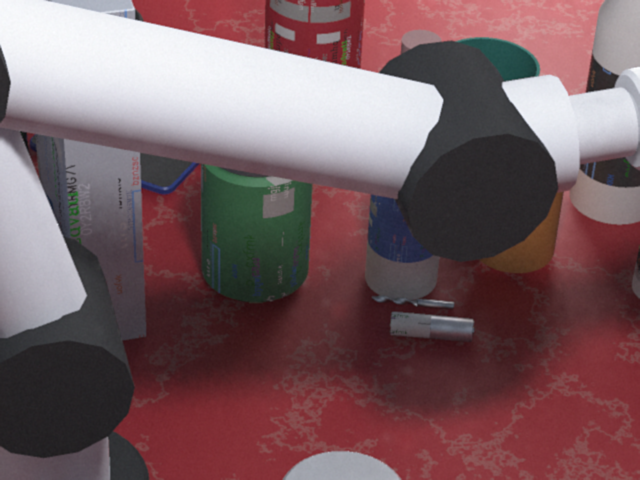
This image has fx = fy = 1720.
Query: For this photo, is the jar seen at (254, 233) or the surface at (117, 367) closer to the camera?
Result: surface at (117, 367)
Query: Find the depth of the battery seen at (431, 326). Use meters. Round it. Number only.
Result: 1.4
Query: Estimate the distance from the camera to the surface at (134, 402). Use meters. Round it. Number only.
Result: 1.3
